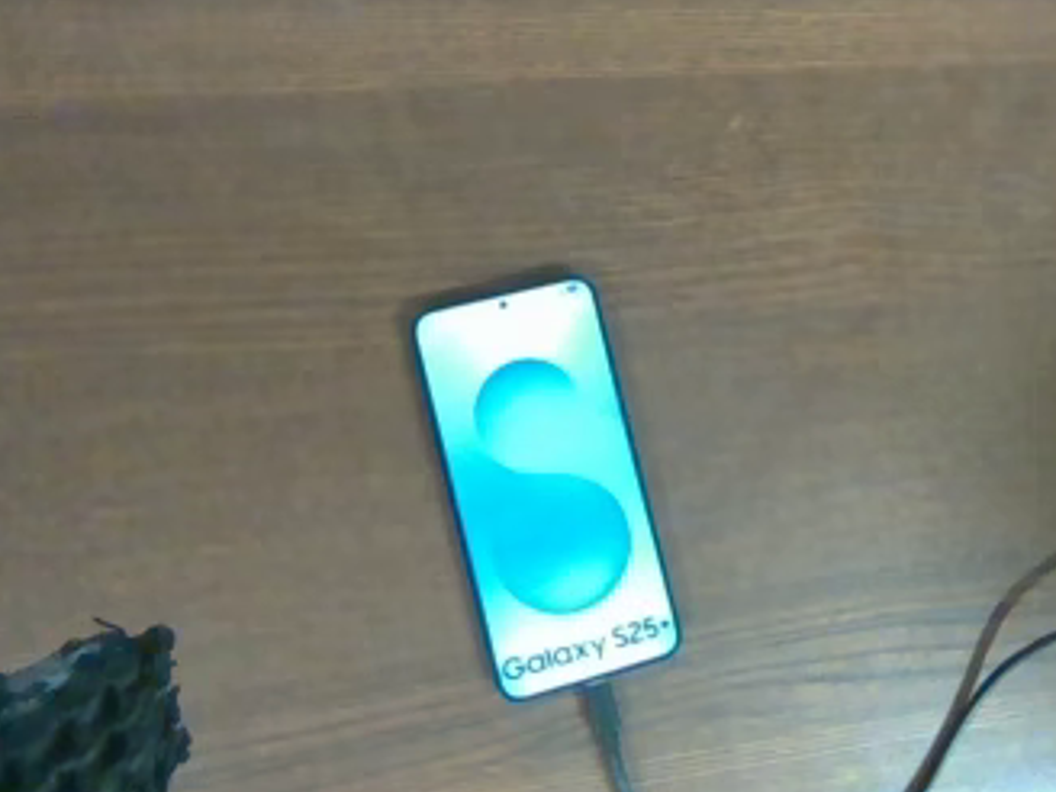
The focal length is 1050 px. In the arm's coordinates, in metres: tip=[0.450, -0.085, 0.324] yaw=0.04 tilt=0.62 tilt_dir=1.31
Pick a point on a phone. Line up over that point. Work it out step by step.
Phone: at (513, 349)
Where the gripper would land: (502, 528)
Gap right in the image ≈ 0.003 m
Gap up in the image ≈ 0.071 m
Image right, in the arm's axes = (cos(yaw), sin(yaw)) = (cos(0.04), sin(0.04)) = (0.999, 0.040)
Image up, in the arm's axes = (-sin(yaw), cos(yaw)) = (-0.040, 0.999)
Move = gap right × image right + gap up × image up = 0.003 × (0.999, 0.040) + 0.071 × (-0.040, 0.999) = (0.000, 0.071) m
Goal = tip + move = (0.450, -0.085) + (0.000, 0.071) = (0.450, -0.014) m
Distance to move = √(0.000² + 0.071²) = 0.071 m
Lined up before moving (within 0.02 m)? 0.071 ≥ 0.02, so no
